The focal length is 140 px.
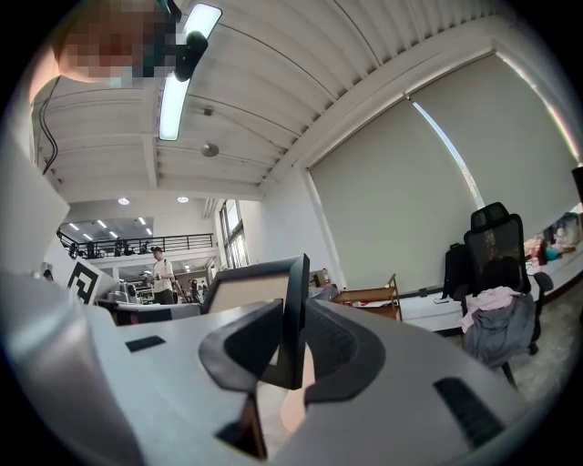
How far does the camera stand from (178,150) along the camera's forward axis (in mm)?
1436

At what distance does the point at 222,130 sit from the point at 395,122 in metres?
2.200

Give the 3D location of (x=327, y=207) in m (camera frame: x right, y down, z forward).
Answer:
(0.520, -0.394, 2.040)

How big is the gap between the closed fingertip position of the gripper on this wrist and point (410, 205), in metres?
1.741

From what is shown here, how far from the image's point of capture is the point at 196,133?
4.344 feet

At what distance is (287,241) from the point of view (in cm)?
248.6

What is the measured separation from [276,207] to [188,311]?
2.637 metres

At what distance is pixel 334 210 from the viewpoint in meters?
1.950

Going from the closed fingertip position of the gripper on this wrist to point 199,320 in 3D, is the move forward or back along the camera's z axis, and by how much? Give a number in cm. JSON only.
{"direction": "back", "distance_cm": 4.5}

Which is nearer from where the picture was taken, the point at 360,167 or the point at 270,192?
the point at 360,167

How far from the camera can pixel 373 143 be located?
4.693 ft

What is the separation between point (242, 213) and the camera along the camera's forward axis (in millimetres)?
4032

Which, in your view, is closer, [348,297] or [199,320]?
[199,320]

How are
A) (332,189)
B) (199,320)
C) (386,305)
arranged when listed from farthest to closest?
(332,189) → (386,305) → (199,320)

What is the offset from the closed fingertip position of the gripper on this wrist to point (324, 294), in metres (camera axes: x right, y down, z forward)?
(0.375, 0.671, 1.406)

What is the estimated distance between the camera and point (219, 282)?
0.504 ft

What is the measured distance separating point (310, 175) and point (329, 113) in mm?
1014

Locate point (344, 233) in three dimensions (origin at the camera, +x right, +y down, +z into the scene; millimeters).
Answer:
(715, 9, 1844)

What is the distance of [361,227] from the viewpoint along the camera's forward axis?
1.668m

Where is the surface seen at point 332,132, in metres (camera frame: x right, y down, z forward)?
(0.536, -1.395, 1.621)

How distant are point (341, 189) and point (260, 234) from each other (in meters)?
2.133

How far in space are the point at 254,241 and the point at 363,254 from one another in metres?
2.658

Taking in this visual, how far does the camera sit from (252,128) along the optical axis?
1.590 m

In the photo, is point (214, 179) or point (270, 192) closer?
point (214, 179)

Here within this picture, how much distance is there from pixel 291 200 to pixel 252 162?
38.73 inches

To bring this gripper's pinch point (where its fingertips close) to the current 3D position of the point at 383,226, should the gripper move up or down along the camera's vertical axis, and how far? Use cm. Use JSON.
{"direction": "up", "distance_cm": 13.2}

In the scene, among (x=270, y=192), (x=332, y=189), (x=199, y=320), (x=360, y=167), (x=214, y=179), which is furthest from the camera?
(x=270, y=192)
